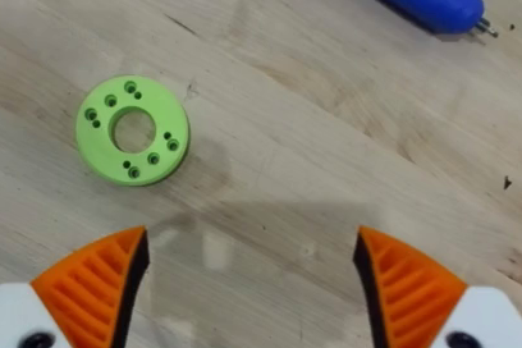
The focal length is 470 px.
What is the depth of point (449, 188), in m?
0.414
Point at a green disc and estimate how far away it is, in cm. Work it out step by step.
Pixel: (127, 94)
Edges: (76, 130), (188, 130)
Size in the image = 188 − 76 = 112 px
Real size ≈ 8.8 cm
Distance from the camera = focal length × real size / size in the image = 470 × 8.8 / 112 = 36.9 cm
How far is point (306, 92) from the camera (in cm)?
40.2
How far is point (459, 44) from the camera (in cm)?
41.5
